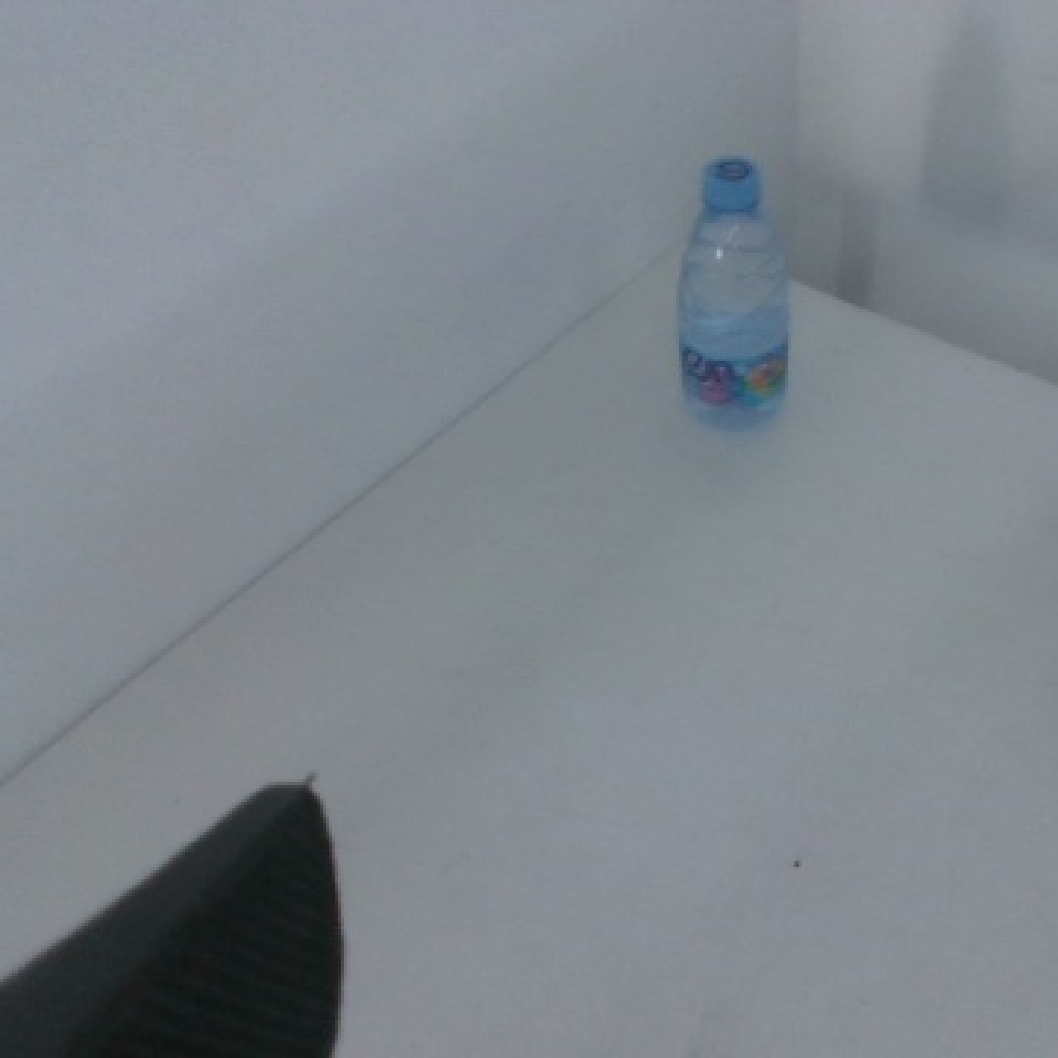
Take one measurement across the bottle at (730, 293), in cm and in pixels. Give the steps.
True size ≈ 6.0 cm
Edges: (680, 293), (786, 293)
Apparent size = 786 - 680 = 106 px
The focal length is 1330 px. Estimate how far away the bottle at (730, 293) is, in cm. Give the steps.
Depth = focal length · true size / apparent size = 1330 · 6.0 / 106 = 75.3 cm
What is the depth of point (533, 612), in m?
0.736
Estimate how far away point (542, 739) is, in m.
0.678
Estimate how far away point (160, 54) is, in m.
0.571
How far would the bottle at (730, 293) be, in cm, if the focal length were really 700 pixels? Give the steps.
Depth = focal length · true size / apparent size = 700 · 6.0 / 106 = 39.6 cm
